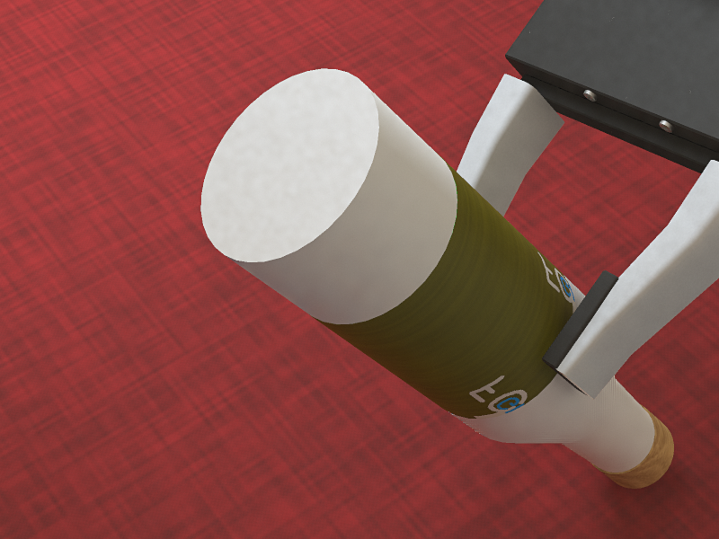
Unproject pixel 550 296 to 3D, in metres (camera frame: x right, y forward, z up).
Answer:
(0.059, 0.409, -0.008)

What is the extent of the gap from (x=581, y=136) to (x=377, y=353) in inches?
11.60

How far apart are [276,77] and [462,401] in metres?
0.317

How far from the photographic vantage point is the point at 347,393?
1.827 ft

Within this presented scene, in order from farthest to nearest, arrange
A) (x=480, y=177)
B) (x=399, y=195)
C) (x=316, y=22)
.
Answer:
(x=316, y=22), (x=480, y=177), (x=399, y=195)

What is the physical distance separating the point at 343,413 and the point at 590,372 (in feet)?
0.538

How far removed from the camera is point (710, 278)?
40.9cm

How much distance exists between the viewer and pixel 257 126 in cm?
37.1

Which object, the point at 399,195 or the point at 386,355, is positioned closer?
the point at 399,195

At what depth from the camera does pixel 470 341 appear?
15.25 inches

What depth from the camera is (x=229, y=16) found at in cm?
72.1

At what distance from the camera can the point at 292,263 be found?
34.4 cm

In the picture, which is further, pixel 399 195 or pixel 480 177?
pixel 480 177

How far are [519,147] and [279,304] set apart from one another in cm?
16.3

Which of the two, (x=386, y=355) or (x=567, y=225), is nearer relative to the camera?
(x=386, y=355)

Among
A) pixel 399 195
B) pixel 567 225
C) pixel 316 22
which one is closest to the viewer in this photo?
pixel 399 195

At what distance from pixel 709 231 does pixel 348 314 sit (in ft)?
0.376

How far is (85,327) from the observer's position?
0.585m

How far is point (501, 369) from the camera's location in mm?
402

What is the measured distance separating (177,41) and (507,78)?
11.38 inches

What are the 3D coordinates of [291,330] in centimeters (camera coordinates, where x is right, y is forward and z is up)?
(-3.0, 58.0, -2.7)

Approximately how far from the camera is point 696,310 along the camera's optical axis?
1.897 ft

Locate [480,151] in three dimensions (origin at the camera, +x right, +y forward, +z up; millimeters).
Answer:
(42, 462, 41)
